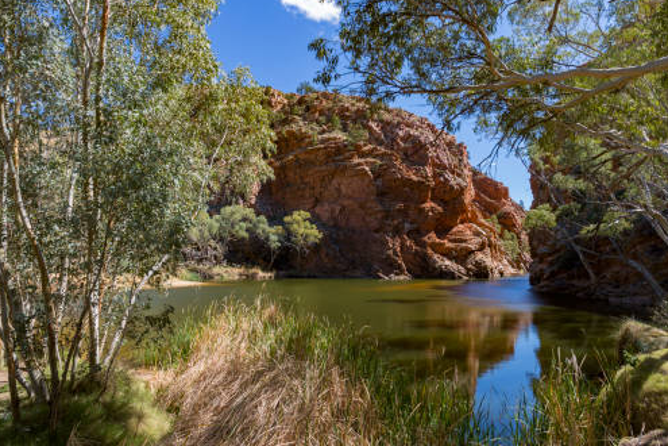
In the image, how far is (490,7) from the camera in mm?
4783

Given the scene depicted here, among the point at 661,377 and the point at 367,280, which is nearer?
the point at 661,377

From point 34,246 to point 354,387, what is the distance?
3191mm

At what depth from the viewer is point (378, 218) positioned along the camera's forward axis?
38628 millimetres

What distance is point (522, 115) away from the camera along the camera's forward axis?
6.18m

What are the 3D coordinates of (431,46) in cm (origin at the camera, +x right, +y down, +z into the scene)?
(141, -254, 585)

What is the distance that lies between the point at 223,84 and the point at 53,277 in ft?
11.5

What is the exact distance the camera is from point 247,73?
687 cm

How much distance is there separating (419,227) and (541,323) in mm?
26595

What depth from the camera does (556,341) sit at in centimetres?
998

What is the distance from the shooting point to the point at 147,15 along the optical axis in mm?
5022

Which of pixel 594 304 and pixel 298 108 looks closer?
pixel 594 304

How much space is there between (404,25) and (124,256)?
4346 mm

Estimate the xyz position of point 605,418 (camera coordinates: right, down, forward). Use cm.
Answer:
(269, 193, 403)

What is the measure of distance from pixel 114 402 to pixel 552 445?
3994mm

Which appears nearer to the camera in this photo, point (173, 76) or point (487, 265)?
point (173, 76)

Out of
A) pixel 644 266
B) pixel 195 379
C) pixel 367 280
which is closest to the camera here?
pixel 195 379

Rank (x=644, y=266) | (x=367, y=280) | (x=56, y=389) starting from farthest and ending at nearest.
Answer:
(x=367, y=280)
(x=644, y=266)
(x=56, y=389)

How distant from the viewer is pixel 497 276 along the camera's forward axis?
41.0 meters

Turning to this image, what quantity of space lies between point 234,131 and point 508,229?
181ft

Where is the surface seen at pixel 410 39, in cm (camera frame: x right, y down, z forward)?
(112, -265, 588)

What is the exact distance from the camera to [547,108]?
5.47m

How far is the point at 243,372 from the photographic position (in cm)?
490
